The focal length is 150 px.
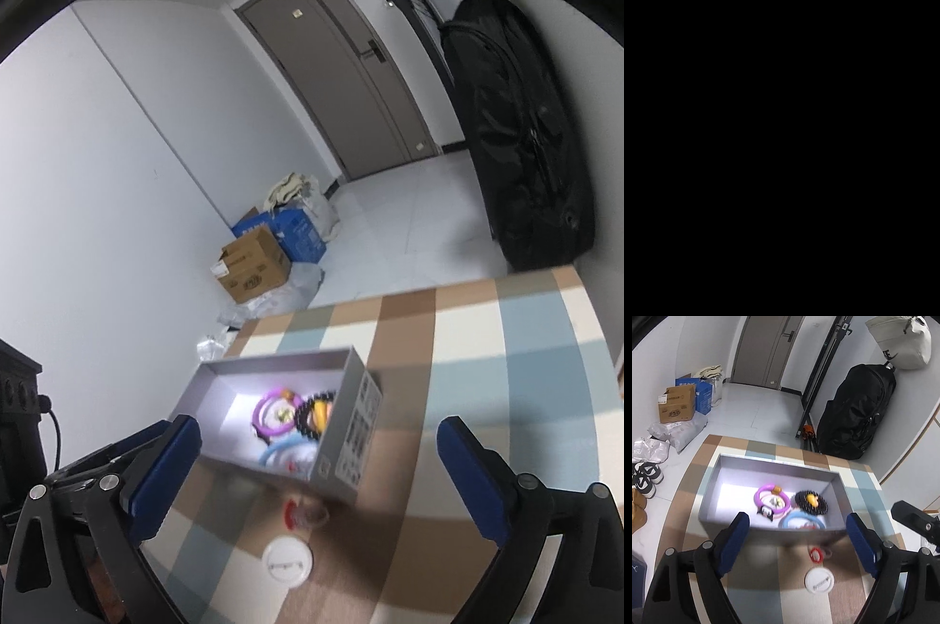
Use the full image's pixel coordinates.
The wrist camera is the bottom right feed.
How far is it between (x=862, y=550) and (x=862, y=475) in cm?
31.0

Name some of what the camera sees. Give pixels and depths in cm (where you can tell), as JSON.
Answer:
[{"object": "checked table", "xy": [754, 574], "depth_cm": 13.9}, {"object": "blue ring", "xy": [797, 521]}]

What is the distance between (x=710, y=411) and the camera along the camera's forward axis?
1188 millimetres

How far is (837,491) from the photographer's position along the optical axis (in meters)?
0.213

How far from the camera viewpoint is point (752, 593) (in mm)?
120

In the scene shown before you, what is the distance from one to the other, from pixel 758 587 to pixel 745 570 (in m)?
0.026

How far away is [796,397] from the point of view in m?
2.145

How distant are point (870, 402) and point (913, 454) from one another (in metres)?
0.229

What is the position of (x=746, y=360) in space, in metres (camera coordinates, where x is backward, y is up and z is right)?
(-1.764, 1.735, -0.667)

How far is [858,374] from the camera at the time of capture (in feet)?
1.346

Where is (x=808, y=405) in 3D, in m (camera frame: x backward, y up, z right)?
(-0.975, 0.472, 0.158)

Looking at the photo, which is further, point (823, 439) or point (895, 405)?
point (823, 439)

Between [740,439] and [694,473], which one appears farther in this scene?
[740,439]

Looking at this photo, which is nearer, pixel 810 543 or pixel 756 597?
pixel 756 597

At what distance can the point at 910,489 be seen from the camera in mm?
358

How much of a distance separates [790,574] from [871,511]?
0.698ft

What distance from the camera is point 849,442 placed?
0.492 m

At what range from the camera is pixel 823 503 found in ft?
0.727
